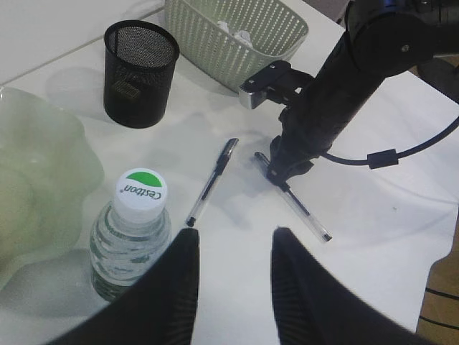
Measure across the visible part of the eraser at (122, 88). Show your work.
Real span ≈ 3.1 cm
Endpoints: (113, 83), (137, 97)
Span in the image = √((137 − 113)² + (97 − 83)²) = 28 px
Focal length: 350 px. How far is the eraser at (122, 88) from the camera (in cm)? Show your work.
Depth = focal length × real span ÷ span in the image = 350 × 3.1 ÷ 28 = 38.8 cm
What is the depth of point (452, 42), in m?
0.263
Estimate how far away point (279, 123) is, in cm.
55.5
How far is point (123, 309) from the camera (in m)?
0.073
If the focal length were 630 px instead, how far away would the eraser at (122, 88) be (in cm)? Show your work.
Depth = focal length × real span ÷ span in the image = 630 × 3.1 ÷ 28 = 69.8 cm
